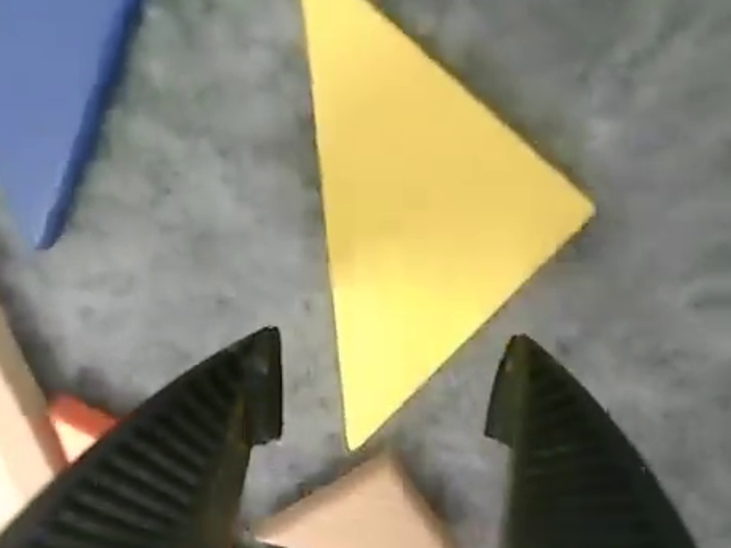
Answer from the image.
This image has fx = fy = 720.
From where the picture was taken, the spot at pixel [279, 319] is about 14.8 cm away.
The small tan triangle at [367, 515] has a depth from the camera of 15.7 cm.
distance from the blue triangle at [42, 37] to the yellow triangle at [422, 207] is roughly 7.5 cm
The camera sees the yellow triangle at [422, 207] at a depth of 13.4 cm.
